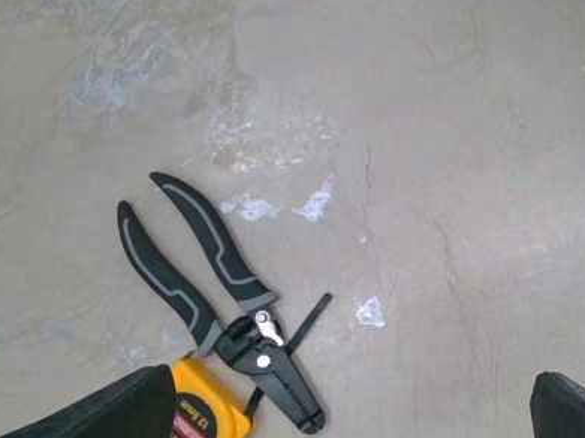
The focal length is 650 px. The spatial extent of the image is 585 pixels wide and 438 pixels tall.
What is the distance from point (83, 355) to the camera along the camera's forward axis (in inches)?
16.01

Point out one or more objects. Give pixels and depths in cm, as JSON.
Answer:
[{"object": "yellow tape measure", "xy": [202, 429], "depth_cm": 35.9}]

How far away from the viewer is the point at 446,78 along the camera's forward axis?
36.4 centimetres

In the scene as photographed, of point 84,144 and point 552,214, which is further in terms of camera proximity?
point 84,144

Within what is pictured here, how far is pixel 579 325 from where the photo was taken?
0.329 m

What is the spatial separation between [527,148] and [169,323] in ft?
0.756

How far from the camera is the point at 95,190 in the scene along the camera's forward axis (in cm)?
41.6

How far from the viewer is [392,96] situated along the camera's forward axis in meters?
0.372

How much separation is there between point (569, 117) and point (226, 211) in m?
0.203

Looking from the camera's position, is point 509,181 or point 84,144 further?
point 84,144

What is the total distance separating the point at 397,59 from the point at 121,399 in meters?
0.296

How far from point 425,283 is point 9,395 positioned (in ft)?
0.873

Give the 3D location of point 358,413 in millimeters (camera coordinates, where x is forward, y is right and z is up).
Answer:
(357, 37, -110)

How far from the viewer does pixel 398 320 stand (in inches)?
14.04

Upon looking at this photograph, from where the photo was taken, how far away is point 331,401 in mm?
362

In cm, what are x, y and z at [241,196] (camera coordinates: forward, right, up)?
(39.0, -2.8, 1.2)

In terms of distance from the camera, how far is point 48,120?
1.410ft

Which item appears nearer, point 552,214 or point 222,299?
point 552,214
